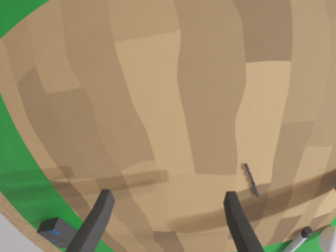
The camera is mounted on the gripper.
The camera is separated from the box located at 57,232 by 21.0cm.
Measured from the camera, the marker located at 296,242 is 20.8cm away.
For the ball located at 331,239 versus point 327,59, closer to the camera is point 327,59.
